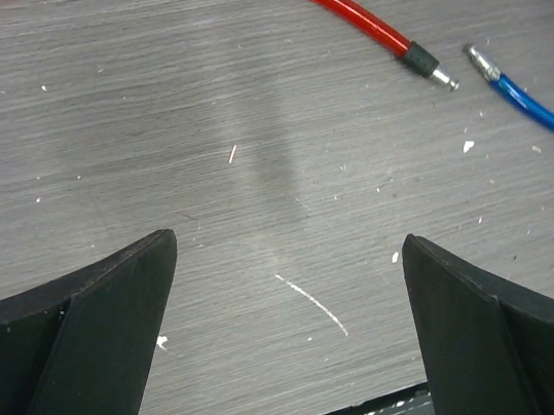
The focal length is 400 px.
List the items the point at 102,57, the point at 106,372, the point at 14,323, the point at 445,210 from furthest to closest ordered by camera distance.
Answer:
the point at 445,210 > the point at 102,57 > the point at 106,372 > the point at 14,323

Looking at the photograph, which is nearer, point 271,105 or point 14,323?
point 14,323

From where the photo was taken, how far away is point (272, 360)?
317mm

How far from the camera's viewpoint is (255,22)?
0.900 ft

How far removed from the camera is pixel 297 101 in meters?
0.287

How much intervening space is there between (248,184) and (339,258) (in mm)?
91

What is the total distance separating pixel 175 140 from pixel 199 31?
75 millimetres

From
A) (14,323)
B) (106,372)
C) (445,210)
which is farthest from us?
(445,210)

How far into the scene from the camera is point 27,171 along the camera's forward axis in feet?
0.879

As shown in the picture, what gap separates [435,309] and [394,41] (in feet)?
0.743

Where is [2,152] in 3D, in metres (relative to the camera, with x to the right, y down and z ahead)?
(-0.177, -0.036, 0.264)

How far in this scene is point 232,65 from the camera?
27.7 centimetres

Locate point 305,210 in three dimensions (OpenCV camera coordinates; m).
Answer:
(0.022, 0.002, 0.302)

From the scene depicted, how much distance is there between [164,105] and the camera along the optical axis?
0.900 feet

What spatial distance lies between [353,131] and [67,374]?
0.833ft

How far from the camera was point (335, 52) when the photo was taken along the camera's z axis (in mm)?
286

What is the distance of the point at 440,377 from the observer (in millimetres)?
112

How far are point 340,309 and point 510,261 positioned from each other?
0.507ft

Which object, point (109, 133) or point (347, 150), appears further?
point (347, 150)

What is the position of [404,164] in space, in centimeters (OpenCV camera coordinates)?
(9.9, -3.3, 30.8)

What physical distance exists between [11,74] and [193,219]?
147 mm

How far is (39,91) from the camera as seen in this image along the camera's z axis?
26.1 cm

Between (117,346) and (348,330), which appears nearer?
(117,346)
